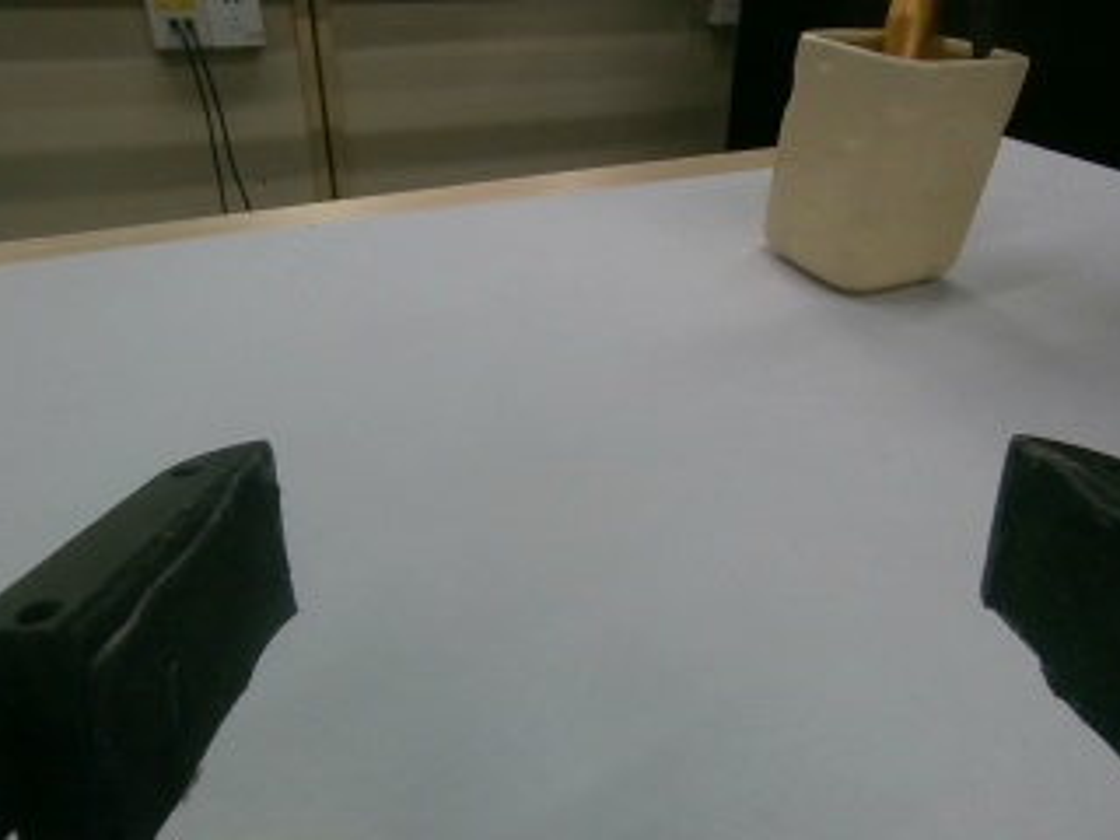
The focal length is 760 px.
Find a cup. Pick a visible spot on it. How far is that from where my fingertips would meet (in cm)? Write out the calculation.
Where the fingertips would meet: pixel (625, 471), depth ≈ 11.4 cm
Cup: pixel (890, 120), depth ≈ 32.6 cm
Ahead = object depth − fingertip depth = 32.6 − 11.4 = 21.2 cm
Right of the fingertips ≈ 13.3 cm
Down from the fingertips ≈ -13.7 cm
Distance = √(ahead² + right² + down²) = √(21.2² + 13.3² + (-13.7)²) = 28.5 cm
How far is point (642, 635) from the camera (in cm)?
20.3
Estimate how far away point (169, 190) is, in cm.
133.6
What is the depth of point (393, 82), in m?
1.448
